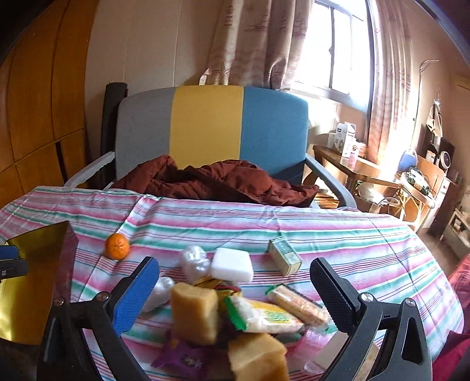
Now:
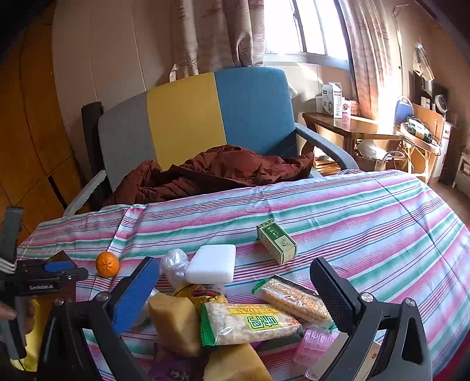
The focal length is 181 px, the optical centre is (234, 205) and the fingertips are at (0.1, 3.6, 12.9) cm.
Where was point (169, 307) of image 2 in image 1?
[197, 296]
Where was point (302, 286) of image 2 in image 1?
[303, 295]
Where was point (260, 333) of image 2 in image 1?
[276, 325]
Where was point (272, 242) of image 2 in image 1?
[282, 255]
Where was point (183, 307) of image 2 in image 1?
[210, 297]
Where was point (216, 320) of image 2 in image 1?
[243, 310]
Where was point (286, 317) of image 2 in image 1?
[292, 317]
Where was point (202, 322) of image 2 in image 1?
[229, 311]
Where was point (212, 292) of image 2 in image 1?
[235, 288]
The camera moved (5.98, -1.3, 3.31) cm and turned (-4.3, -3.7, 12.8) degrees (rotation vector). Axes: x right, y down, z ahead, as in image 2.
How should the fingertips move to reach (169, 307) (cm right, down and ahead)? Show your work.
In image 1: (197, 296)
Lens distortion: too large to triangulate
Depth by eye ≈ 15.3 cm
Right of the camera ≈ -6.5 cm
Down from the camera ≈ 10.3 cm
From the fingertips = (right, down, depth) - fingertips = (-6.5, 10.3, 15.3) - (0.1, 3.6, 12.9) = (-6.6, 6.7, 2.4) cm
If I closed now, would that point be between the fingertips? no
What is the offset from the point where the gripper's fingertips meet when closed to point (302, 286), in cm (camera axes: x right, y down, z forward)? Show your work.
In image 1: (303, 295)
Lens distortion: too large to triangulate
Depth by eye ≈ 20.0 cm
Right of the camera ≈ 8.6 cm
Down from the camera ≈ 10.2 cm
From the fingertips = (right, down, depth) - fingertips = (8.6, 10.2, 20.0) - (0.1, 3.6, 12.9) = (8.5, 6.6, 7.1) cm
If I closed now, would that point be between the fingertips? no
